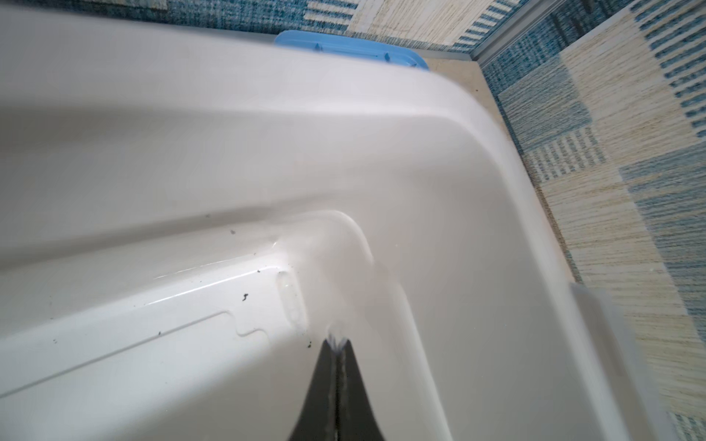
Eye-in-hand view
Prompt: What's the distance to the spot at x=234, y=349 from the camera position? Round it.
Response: About 17 centimeters

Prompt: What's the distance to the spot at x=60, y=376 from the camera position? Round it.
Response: About 13 centimeters

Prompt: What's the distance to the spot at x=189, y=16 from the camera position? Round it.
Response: About 24 centimeters

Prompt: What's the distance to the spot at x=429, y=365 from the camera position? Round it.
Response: About 11 centimeters

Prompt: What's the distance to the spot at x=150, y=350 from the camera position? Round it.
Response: About 15 centimeters

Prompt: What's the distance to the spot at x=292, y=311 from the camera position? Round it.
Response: About 20 centimeters

